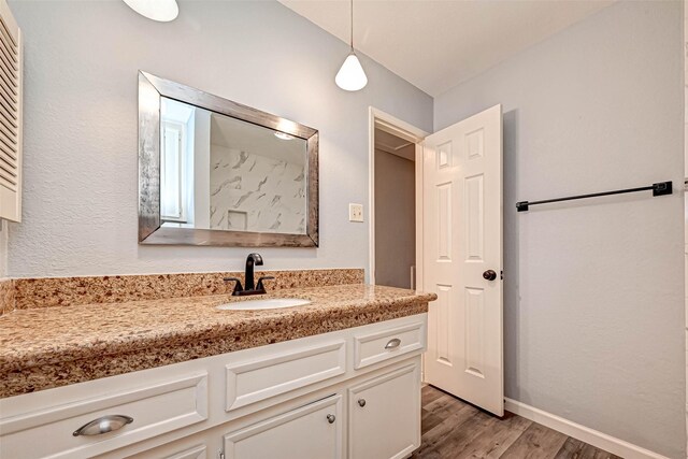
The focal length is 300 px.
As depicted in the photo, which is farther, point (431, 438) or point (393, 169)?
point (393, 169)

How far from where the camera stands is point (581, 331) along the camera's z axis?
1708 millimetres

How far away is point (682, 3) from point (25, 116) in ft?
8.96

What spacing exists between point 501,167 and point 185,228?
1839mm

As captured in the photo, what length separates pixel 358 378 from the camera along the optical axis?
46.5 inches

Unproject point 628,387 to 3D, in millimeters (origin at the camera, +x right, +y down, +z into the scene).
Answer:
(1451, 806, 1537)

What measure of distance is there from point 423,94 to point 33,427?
2749 mm

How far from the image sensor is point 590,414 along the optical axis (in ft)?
5.46

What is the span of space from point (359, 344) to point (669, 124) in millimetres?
1793

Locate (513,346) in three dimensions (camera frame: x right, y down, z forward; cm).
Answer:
(113, 79, 202)

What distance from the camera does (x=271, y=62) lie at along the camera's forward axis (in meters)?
1.60

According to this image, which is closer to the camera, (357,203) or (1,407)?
(1,407)

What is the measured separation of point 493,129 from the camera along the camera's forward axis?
1960 millimetres

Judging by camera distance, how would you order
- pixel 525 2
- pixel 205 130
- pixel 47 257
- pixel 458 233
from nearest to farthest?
pixel 47 257 → pixel 205 130 → pixel 525 2 → pixel 458 233

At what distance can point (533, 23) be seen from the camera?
1778 mm

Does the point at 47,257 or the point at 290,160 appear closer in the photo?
the point at 47,257

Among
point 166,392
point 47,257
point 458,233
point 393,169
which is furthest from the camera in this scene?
point 393,169

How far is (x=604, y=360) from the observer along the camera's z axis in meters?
1.62

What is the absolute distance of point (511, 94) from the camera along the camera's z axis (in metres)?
2.08

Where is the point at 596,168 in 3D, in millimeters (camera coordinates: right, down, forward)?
(1409, -342, 1684)

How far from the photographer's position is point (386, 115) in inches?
84.7

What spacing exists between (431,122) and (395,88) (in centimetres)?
52

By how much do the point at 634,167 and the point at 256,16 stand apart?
2091 millimetres
